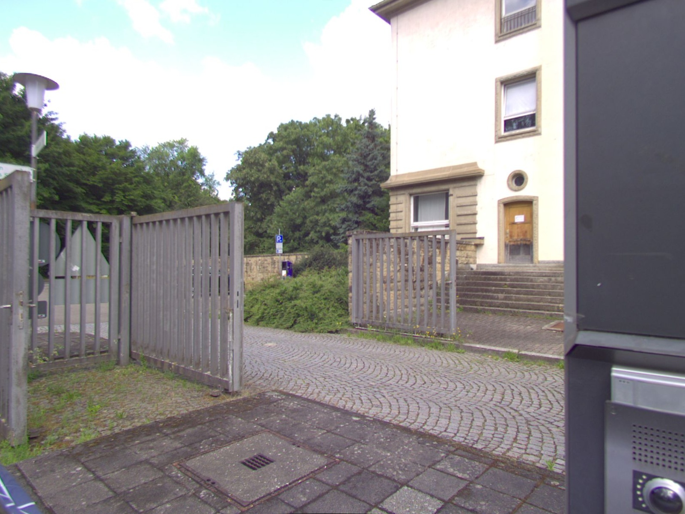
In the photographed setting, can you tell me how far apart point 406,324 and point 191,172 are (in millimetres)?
65717

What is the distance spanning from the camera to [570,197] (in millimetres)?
13737

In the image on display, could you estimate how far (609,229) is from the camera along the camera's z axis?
13.2m

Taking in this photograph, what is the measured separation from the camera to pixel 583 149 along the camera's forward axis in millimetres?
13515

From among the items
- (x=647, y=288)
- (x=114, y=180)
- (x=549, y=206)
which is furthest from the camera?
(x=114, y=180)

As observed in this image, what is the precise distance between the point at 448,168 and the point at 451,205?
1.40 metres

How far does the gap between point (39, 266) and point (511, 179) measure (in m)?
46.9

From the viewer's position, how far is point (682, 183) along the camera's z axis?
12.0 meters

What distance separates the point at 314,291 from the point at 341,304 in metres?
0.83

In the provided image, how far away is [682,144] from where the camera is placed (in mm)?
11938

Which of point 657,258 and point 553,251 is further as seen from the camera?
point 553,251

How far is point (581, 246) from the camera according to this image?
13531 mm

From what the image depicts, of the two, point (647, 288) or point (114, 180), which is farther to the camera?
point (114, 180)

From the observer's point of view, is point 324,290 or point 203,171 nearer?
point 324,290

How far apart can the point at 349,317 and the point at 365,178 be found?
15.8m

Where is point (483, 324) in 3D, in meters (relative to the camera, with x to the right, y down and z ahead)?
(3.39, 1.58, 10.41)

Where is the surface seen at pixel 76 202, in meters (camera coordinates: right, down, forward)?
(-29.53, -5.83, 46.44)

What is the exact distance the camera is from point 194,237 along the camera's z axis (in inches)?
218

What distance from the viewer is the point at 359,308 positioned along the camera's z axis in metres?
10.5

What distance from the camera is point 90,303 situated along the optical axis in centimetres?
604

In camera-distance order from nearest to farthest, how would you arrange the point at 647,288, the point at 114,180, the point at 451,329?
the point at 451,329, the point at 647,288, the point at 114,180

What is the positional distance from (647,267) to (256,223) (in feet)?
156

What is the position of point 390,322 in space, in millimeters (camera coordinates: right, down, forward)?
(1252, 1665, 11258)
